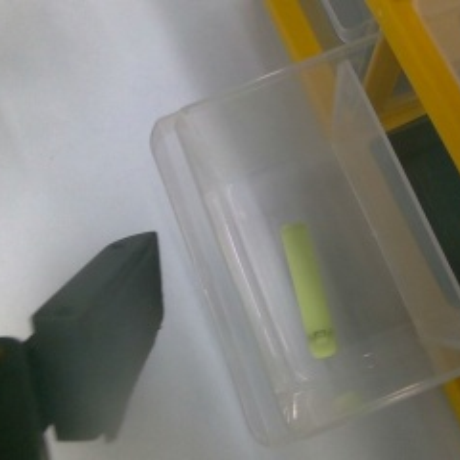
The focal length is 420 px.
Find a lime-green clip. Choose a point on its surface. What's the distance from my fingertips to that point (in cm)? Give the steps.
Where the fingertips would meet: at (310, 253), depth: about 11.2 cm
Lime-green clip: at (299, 248), depth: about 20.5 cm
Forward = object depth - fingertip depth = 20.5 - 11.2 = 9.3 cm
Right of the fingertips: about 0.2 cm
Down from the fingertips: about 0.3 cm
Total distance = sqrt(forward^2 + right^2 + down^2) = sqrt(9.3^2 + 0.2^2 + 0.3^2) = 9.3 cm
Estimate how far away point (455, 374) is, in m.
0.127
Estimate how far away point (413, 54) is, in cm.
13.4
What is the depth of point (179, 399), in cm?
22.7
